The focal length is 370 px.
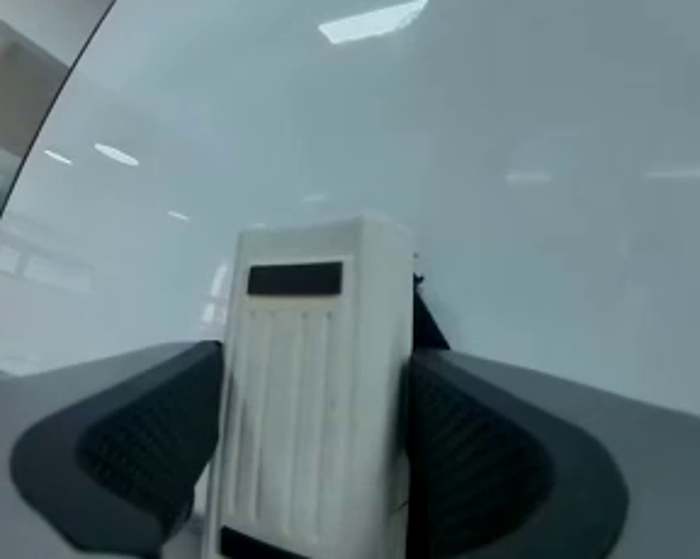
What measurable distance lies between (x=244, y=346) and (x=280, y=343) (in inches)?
0.44

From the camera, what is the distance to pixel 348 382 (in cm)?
9.4

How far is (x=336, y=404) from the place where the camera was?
9.3 cm

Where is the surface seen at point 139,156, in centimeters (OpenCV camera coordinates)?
(-18.9, -10.1, 28.3)

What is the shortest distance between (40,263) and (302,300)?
44.5 cm

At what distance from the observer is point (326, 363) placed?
0.316 feet

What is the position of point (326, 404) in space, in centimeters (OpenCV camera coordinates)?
(-0.5, 3.1, 9.4)

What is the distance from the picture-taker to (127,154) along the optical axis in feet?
0.976

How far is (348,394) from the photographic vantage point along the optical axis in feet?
0.306

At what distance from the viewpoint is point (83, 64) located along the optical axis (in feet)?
1.575

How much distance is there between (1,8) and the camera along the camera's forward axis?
130.9 centimetres

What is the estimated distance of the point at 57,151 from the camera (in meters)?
0.425

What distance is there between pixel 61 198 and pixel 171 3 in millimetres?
290

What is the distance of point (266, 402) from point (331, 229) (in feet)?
0.161

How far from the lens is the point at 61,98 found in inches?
19.40

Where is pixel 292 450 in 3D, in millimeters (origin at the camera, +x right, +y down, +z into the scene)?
(-13, 43, 93)
